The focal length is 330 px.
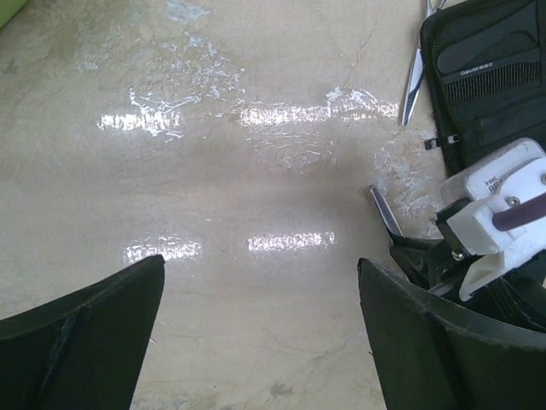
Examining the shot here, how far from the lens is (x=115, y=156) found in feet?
0.878

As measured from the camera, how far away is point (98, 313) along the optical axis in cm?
9.2

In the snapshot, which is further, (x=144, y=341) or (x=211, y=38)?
(x=211, y=38)

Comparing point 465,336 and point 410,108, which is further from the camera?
point 410,108

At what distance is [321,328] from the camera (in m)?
0.322

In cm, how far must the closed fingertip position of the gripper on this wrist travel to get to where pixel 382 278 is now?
5.5

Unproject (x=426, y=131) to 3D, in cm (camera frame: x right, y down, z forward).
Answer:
(13.3, -6.9, 29.7)

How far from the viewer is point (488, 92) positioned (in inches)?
11.31

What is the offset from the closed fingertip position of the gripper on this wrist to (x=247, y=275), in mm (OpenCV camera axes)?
(-20, 37, 154)

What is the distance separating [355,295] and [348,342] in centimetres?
5.0

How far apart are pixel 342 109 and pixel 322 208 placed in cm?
8.7

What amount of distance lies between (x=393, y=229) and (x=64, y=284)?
295 mm

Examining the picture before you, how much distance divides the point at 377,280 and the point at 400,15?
25.1 cm

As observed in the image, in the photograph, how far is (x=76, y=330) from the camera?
0.269 feet

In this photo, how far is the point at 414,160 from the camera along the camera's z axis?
301mm

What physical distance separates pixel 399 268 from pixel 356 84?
17.5 centimetres

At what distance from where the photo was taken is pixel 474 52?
0.272m

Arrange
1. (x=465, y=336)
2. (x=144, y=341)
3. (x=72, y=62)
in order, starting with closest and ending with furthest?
(x=465, y=336)
(x=144, y=341)
(x=72, y=62)

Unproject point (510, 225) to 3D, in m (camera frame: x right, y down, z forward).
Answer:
(0.092, 0.007, 0.131)

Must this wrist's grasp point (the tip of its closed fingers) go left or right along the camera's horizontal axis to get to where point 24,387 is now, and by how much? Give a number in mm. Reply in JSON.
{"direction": "left", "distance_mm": 42}

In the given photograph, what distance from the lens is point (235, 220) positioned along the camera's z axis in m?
0.291

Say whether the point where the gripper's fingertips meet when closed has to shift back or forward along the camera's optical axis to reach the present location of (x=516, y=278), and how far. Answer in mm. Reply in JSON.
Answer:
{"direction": "forward", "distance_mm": 41}

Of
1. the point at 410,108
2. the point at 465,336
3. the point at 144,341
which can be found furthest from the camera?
the point at 410,108

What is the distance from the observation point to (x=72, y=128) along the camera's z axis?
0.851 ft

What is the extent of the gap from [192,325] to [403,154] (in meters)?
0.248

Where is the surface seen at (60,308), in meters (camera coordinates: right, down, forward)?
(-0.057, 0.026, 0.086)

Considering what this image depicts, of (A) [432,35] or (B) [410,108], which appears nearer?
(A) [432,35]
